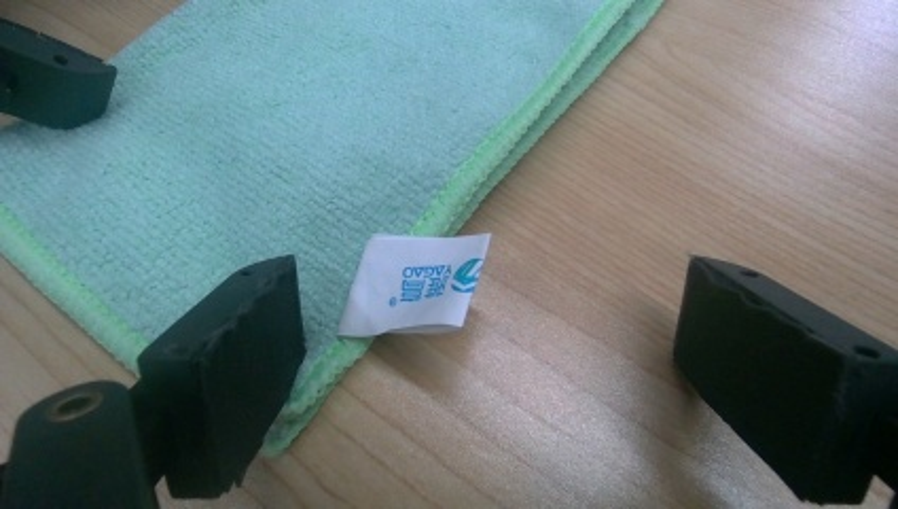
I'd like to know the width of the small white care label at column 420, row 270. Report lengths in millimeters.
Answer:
24 millimeters
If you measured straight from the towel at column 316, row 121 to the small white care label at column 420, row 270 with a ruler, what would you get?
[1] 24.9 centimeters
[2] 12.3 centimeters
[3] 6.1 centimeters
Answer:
3
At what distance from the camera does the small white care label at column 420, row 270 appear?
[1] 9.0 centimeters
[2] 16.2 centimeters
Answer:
1
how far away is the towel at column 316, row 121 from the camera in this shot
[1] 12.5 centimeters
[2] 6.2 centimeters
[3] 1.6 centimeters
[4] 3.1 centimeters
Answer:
1
